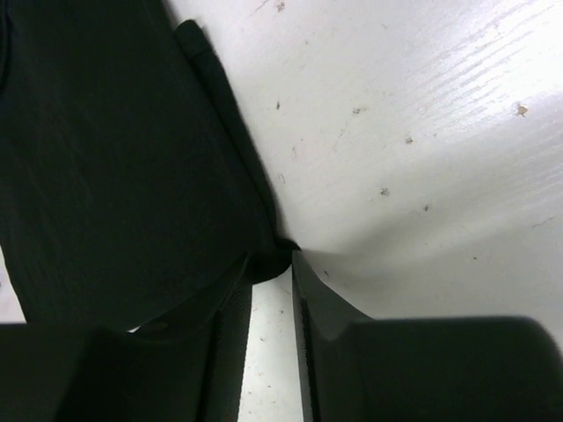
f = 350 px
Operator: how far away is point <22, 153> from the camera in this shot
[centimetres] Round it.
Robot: About 30 centimetres
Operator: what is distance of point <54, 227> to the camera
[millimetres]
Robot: About 302 millimetres
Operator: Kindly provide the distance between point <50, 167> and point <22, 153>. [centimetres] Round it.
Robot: About 6 centimetres
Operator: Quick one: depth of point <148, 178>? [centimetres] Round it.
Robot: About 20 centimetres
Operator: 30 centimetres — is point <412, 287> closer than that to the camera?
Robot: Yes
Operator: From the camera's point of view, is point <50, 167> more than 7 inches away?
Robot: Yes
